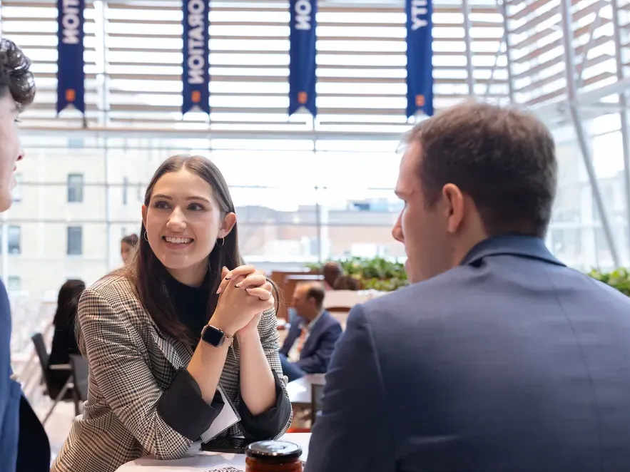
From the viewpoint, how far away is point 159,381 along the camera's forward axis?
210 centimetres

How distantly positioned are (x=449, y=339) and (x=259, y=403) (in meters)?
1.12

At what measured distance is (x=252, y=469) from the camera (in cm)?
162

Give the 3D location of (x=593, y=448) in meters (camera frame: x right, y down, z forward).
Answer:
(0.40, 0.31, 1.14)

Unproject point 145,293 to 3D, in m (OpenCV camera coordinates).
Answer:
(-0.47, 0.16, 2.17)

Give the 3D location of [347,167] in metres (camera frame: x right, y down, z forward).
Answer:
(0.62, -1.34, 15.17)

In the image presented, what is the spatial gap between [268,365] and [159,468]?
40cm

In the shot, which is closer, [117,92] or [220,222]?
[220,222]

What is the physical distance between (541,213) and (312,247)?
46.6 feet

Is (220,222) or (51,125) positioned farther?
(51,125)

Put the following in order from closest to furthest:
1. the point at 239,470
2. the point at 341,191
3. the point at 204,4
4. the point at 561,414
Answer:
the point at 561,414 → the point at 239,470 → the point at 204,4 → the point at 341,191

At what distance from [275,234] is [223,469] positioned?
1359cm

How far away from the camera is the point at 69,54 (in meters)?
12.2

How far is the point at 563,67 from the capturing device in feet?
46.6

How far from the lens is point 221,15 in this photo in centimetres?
1459

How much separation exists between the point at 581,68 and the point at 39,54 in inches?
376

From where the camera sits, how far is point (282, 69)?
14.6m

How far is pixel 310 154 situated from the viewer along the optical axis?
49.6 ft

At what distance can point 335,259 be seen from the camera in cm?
1383

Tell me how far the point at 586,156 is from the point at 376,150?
4166 mm

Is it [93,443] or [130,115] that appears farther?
[130,115]

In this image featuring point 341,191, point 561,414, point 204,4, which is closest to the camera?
point 561,414

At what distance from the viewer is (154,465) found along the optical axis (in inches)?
79.6
